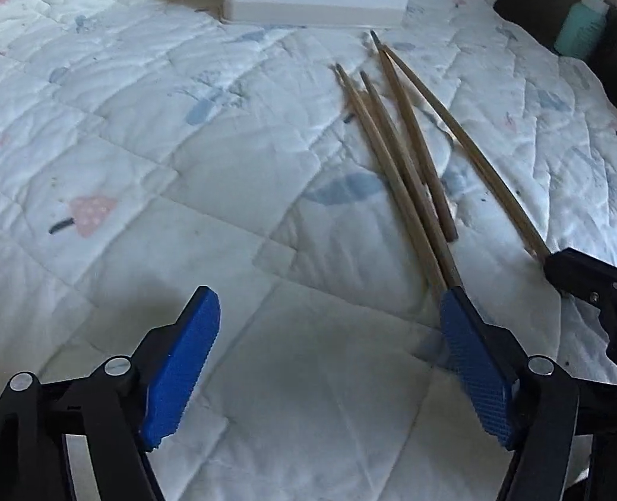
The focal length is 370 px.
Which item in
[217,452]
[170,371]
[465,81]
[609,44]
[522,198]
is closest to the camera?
[170,371]

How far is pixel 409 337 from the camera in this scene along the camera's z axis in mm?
147

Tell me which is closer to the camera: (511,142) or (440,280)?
(440,280)

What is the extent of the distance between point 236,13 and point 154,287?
0.885ft

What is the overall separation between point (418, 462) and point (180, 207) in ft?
0.500

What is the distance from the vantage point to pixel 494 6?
1.483 ft

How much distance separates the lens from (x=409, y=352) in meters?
0.143

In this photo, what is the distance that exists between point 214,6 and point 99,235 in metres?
0.289

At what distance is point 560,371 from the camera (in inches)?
2.70

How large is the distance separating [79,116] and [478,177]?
0.855 feet

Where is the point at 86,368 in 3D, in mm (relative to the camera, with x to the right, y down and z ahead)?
(-87, 50, 121)

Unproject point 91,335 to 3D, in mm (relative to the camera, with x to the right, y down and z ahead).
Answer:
(-88, 38, 129)

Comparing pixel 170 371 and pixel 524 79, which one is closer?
pixel 170 371

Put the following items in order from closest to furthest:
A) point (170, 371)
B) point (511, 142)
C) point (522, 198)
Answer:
point (170, 371), point (522, 198), point (511, 142)

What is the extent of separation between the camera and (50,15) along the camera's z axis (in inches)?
10.64

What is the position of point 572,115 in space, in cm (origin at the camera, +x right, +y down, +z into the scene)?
(26.1, -12.4, 27.4)

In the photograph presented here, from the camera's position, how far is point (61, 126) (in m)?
0.189

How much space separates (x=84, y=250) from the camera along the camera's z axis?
0.148 metres

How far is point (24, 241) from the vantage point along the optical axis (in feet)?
0.470

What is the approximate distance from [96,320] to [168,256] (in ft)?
0.143

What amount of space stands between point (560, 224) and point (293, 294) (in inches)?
6.76

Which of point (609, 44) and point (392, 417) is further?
point (609, 44)

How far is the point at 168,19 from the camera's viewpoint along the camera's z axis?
11.16 inches
